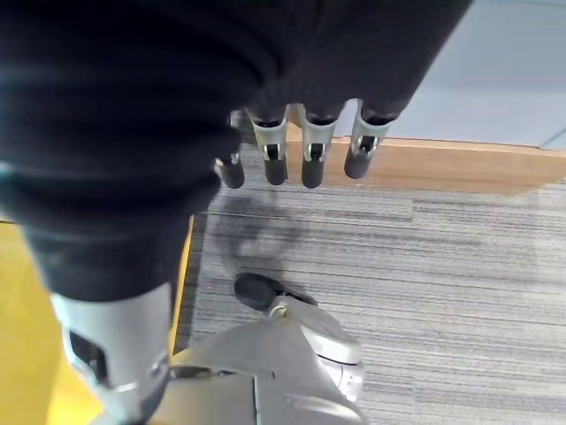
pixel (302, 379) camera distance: 161 mm
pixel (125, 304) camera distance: 67 mm
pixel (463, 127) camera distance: 371 mm
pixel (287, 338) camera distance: 230 mm
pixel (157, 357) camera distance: 80 mm
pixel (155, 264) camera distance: 68 mm
